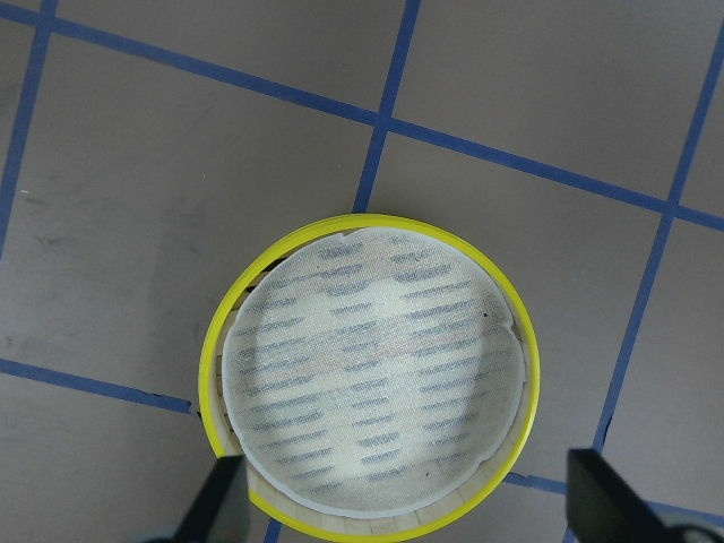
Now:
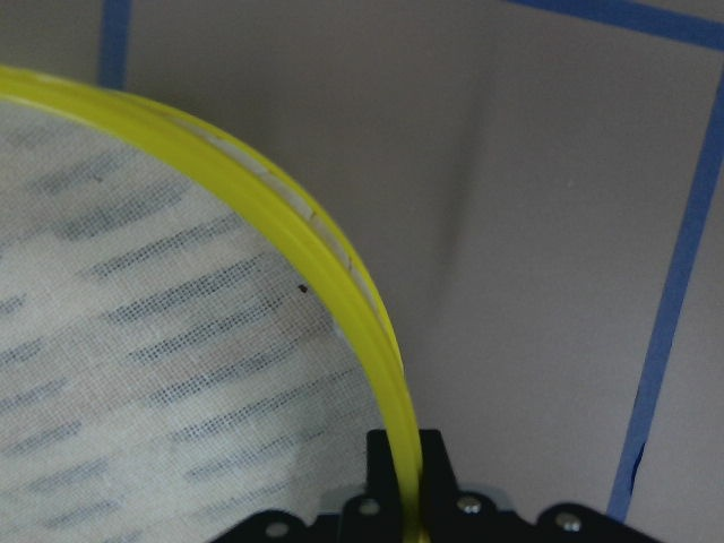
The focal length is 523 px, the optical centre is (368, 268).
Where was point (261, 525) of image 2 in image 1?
on the gripper
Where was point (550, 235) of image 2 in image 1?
[570, 298]
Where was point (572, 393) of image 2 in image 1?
[577, 383]
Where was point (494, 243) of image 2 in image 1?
[543, 301]
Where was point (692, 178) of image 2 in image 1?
[642, 274]
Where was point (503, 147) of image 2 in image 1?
[550, 252]
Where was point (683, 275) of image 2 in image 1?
[636, 323]
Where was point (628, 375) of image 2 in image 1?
[606, 375]
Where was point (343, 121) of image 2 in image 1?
[473, 234]
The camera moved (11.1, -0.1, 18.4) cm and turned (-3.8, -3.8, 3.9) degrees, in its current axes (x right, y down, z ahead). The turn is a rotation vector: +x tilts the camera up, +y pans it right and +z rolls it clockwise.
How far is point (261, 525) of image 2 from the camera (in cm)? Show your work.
Same point in image 1: it moves with the camera, so can't triangulate
Depth ≈ 10.4 cm
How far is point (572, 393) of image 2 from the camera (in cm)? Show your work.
Same point in image 1: (577, 383)
Lens distortion: small
Corrected for the turn = (577, 383) rotated by (3.8, 3.8, -3.9) degrees = (622, 334)
Disparity in y = 334 - 393 = -59 px
Pixels from centre = 334 - 268 = 66 px
Depth = (focal length · move down - pixels from centre · move ahead) / disparity = (523 · (-0.1) - 66 · 18.4) / (-59) = (-52.3 - 1214.4) / (-59) = -1266.7 / (-59) = 21.5 cm
